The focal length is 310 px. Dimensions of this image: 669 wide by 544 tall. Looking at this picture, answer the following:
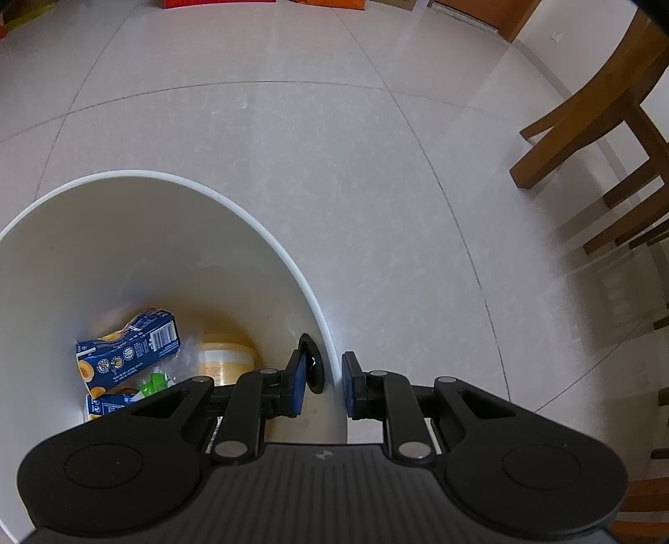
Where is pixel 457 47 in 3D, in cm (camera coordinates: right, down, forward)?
(44.0, -90.0, 83.1)

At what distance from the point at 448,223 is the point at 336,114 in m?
0.28

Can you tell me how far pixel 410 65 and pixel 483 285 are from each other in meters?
0.64

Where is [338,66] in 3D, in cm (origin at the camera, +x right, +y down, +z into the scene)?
(-0.1, -50.8, 57.5)

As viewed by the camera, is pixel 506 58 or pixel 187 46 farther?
pixel 506 58

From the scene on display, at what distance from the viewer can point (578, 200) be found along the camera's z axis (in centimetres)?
63.6

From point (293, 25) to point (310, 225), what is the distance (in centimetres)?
70.5

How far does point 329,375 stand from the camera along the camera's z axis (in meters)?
0.12

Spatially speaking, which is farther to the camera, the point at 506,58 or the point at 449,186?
the point at 506,58

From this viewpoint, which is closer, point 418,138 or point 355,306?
point 355,306

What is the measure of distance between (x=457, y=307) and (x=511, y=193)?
32.0 centimetres

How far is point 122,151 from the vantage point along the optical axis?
385 millimetres

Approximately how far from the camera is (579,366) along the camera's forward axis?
43.9 centimetres

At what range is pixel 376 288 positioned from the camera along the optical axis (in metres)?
0.40

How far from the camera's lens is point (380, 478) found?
5.1 cm

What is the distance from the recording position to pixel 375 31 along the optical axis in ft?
2.34

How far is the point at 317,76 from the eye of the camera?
543 mm
